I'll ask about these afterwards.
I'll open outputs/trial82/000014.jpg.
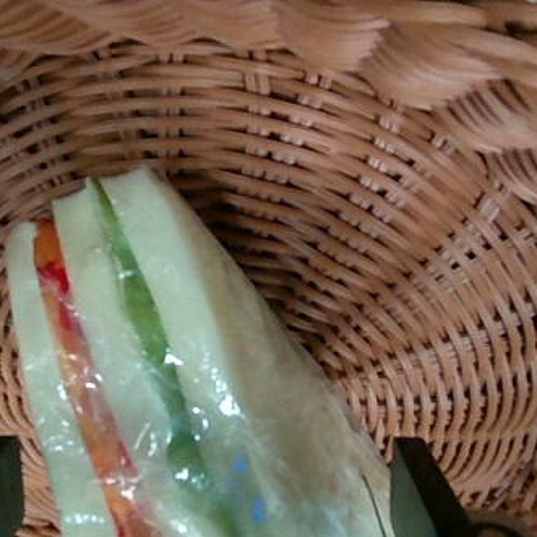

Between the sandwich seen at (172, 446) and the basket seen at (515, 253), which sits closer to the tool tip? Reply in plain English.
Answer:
It would be the sandwich.
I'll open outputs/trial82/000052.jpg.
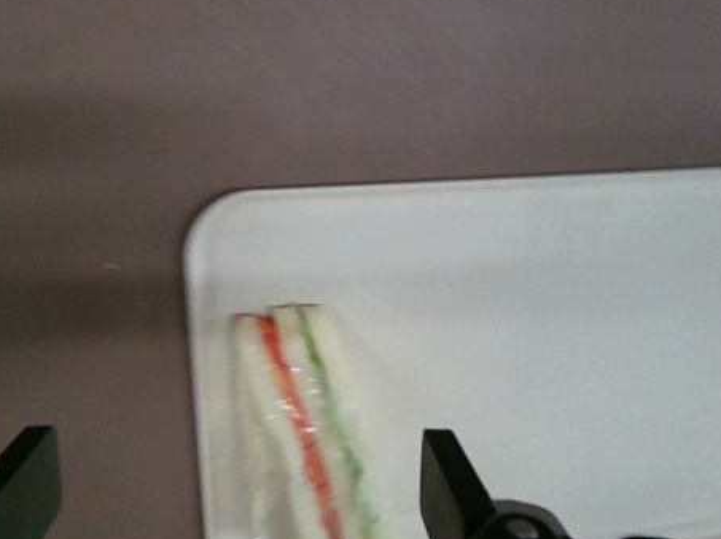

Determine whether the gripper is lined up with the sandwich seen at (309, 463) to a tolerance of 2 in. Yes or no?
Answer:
no
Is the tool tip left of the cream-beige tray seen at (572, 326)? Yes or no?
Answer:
yes
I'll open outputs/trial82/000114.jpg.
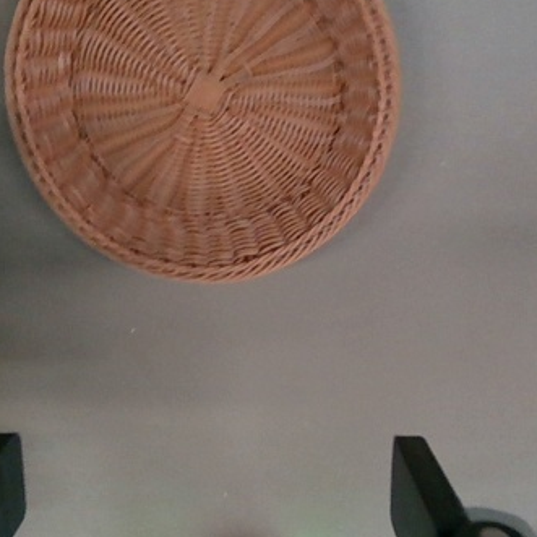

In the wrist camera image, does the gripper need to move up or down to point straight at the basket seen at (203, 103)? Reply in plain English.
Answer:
Move up in the image.
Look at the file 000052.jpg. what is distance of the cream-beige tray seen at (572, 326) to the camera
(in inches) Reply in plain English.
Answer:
It's 13.9 in away.
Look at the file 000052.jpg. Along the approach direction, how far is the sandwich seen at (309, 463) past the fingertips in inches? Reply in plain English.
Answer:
Approx. 4.4 in.
